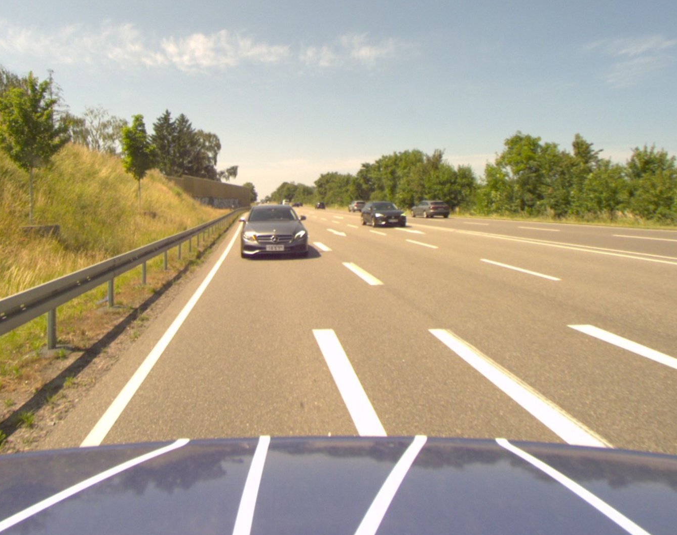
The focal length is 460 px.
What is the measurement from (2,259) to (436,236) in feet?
52.3

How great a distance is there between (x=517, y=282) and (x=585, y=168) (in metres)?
27.8

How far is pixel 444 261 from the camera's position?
12.7 metres

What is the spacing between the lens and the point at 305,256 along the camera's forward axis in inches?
538

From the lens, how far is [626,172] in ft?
106

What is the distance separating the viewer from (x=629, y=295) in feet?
28.2

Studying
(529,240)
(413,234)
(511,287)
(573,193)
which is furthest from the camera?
(573,193)

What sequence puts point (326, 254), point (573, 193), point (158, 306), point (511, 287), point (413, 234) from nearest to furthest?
point (158, 306) < point (511, 287) < point (326, 254) < point (413, 234) < point (573, 193)

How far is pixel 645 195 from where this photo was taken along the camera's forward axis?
29.7m

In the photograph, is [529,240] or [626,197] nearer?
[529,240]

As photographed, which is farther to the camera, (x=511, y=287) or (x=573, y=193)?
(x=573, y=193)

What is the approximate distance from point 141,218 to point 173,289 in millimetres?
12526

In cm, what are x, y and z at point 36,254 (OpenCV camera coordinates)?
(-849, -30, 1178)

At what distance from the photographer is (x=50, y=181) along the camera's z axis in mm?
17178

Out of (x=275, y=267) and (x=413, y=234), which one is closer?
(x=275, y=267)

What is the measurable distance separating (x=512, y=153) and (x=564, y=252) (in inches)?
1095

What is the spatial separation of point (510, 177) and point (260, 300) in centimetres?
3639

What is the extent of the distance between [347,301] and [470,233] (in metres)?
15.0

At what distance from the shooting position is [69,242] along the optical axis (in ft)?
45.4

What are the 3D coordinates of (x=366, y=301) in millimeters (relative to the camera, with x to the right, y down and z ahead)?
(374, 522, 7849)

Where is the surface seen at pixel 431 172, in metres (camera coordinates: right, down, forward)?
(10.61, -11.72, 57.10)

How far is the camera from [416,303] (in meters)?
7.82

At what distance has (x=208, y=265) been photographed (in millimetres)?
12216
